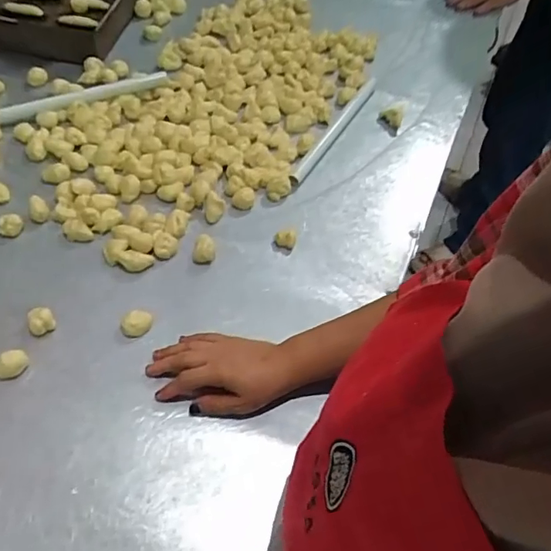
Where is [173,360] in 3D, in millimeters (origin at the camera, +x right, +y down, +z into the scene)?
(-111, 92, 560)

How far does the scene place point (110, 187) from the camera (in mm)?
720

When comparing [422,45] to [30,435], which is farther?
[422,45]

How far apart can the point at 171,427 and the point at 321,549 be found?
29.5 cm

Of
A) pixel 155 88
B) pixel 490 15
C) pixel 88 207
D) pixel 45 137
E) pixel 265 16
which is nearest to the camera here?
pixel 88 207

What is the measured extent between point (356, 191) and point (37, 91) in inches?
21.56

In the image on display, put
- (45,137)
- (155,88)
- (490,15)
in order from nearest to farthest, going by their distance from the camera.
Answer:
1. (45,137)
2. (155,88)
3. (490,15)

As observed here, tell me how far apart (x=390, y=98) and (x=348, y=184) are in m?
0.241

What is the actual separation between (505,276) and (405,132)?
682 mm

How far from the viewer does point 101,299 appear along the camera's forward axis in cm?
61.7

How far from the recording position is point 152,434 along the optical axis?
0.532 metres

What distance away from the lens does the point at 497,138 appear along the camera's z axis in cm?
161.4

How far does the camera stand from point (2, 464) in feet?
1.684

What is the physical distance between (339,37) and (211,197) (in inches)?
19.38

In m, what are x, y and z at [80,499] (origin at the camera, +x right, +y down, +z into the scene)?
(-0.189, 0.218, 0.501)

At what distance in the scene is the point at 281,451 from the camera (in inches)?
20.95

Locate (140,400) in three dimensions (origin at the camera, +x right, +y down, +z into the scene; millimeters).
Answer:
(-145, 134, 552)

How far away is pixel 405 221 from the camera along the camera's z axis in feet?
2.398

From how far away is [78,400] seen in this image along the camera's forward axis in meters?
0.551

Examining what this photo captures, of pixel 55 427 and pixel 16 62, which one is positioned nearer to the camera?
pixel 55 427

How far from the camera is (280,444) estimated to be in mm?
536

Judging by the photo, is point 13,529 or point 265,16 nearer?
point 13,529

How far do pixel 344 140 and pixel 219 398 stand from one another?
48.0cm
